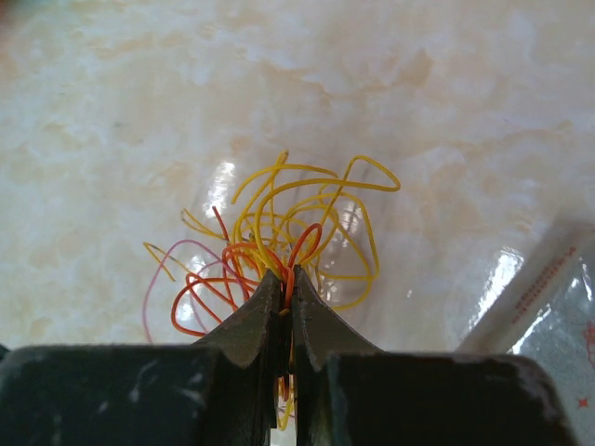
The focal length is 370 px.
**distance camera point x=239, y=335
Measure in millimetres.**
81 millimetres.

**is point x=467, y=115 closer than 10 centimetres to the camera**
No.

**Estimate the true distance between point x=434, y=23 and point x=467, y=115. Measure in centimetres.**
5 centimetres.

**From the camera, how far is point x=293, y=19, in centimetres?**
22 centimetres.

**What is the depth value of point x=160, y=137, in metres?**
0.25 metres.

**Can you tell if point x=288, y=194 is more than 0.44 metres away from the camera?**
No.

